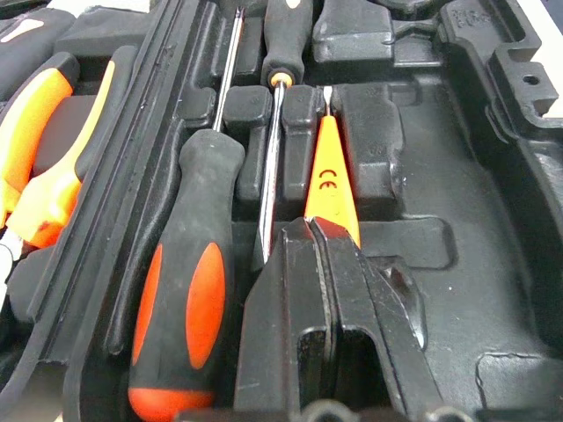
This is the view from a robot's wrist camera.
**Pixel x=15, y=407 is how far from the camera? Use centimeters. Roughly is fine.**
8 centimeters

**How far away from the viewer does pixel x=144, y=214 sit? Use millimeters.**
106 millimeters

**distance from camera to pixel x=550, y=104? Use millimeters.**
116 millimeters

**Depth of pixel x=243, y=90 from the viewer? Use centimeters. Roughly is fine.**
13 centimeters

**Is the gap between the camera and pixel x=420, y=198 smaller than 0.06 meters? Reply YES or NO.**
NO

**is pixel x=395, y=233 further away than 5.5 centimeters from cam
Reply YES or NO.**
YES

